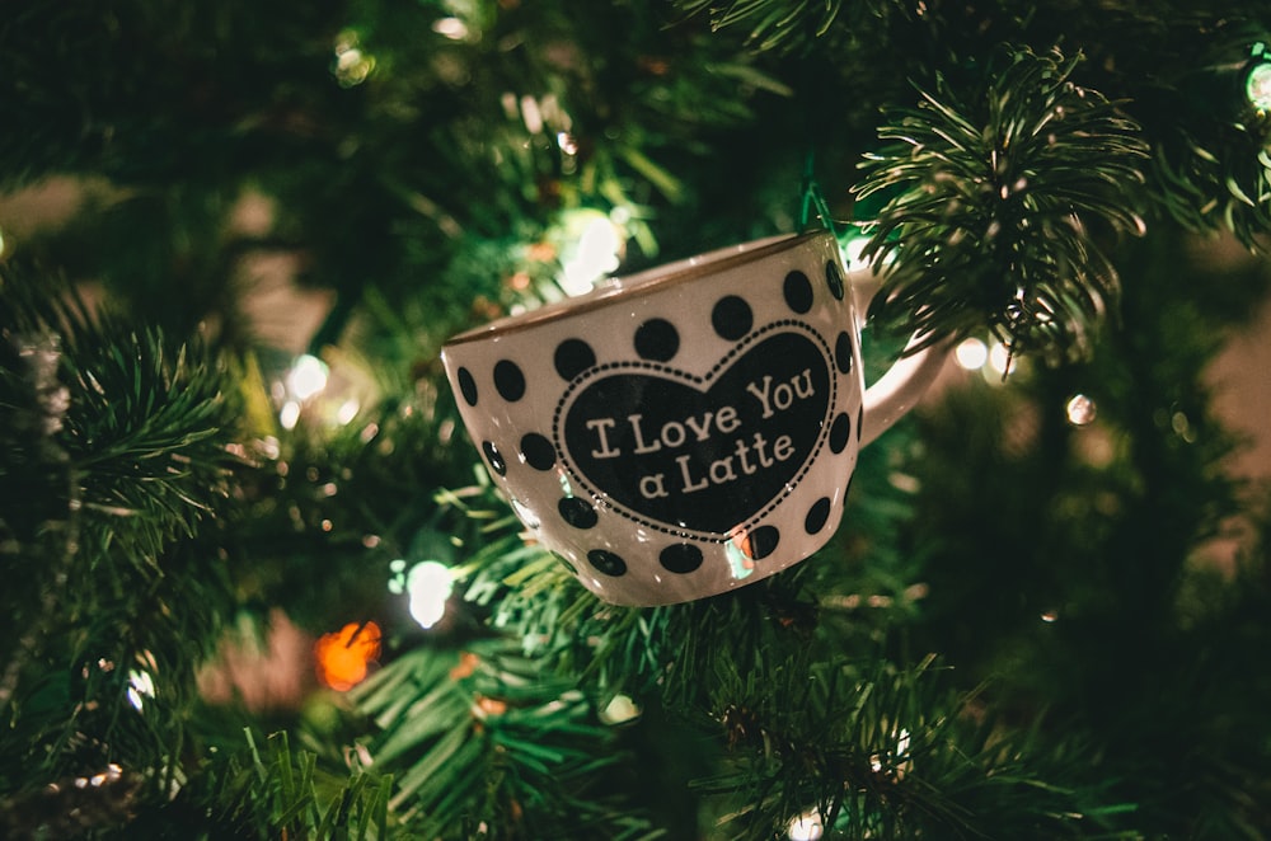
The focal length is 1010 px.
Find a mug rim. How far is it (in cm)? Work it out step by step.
Location: (641, 283)
Endpoints: (442, 344), (828, 230)
Size in pixels = √((828 − 442)² + (344 − 230)²) = 402 px
True size ≈ 7.5 cm
Depth = focal length × true size / size in pixels = 1010 × 7.5 / 402 = 18.8 cm
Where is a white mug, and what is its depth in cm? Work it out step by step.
Location: (683, 418)
Endpoints: (488, 464), (942, 353)
Size in pixels = √((942 − 488)² + (464 − 353)²) = 467 px
True size ≈ 8.3 cm
Depth = focal length × true size / size in pixels = 1010 × 8.3 / 467 = 18.0 cm
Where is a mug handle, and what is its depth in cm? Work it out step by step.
Location: (896, 376)
Endpoints: (877, 278), (885, 431)
Size in pixels = √((885 − 877)² + (431 − 278)²) = 153 px
True size ≈ 3.1 cm
Depth = focal length × true size / size in pixels = 1010 × 3.1 / 153 = 20.5 cm
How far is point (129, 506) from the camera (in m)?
0.18
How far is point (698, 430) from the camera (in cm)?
17.6
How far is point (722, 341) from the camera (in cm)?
17.4
